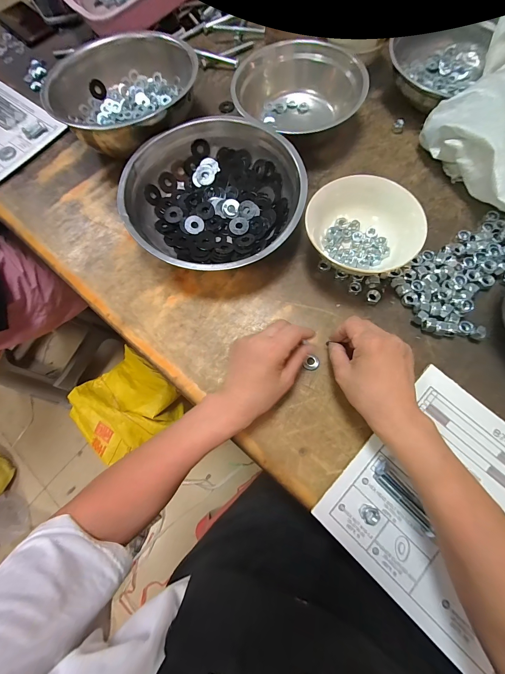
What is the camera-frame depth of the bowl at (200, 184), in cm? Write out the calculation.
Opposite edges: (117, 193), (307, 193)
True span across the view ≈ 27.8 cm
Apparent span = 307 − 117 = 190 px
Focal length ≈ 290 px
Distance = focal length × true span / apparent span = 290 × 27.8 / 190 = 42.4 cm
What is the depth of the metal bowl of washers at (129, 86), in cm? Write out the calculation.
Opposite edges: (39, 95), (193, 95)
True span across the view ≈ 27.0 cm
Apparent span = 193 − 39 = 154 px
Distance = focal length × true span / apparent span = 290 × 27.0 / 154 = 50.8 cm
